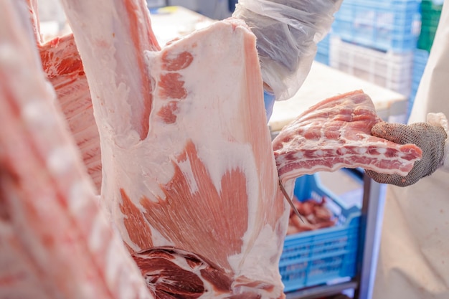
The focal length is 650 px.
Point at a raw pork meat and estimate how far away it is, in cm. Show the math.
Location: (338, 140)
Endpoints: (274, 139), (420, 149)
Size in the image = √((420 − 274)² + (149 − 139)²) = 146 px
True size ≈ 22.8 cm
Depth = focal length × true size ÷ size in the image = 650 × 22.8 ÷ 146 = 101.5 cm
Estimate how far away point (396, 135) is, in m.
1.009
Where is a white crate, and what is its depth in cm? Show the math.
Location: (374, 65)
Endpoints: (330, 50), (411, 77)
Size in the image = √((411 − 330)² + (77 − 50)²) = 85 px
True size ≈ 33.8 cm
Depth = focal length × true size ÷ size in the image = 650 × 33.8 ÷ 85 = 258.5 cm
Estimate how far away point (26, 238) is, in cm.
66.9
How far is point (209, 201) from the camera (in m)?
0.960
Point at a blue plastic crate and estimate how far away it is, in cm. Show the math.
Location: (322, 242)
Endpoints: (310, 285), (332, 193)
Size in the image = √((332 − 310)² + (285 − 193)²) = 95 px
True size ≈ 26.4 cm
Depth = focal length × true size ÷ size in the image = 650 × 26.4 ÷ 95 = 180.6 cm
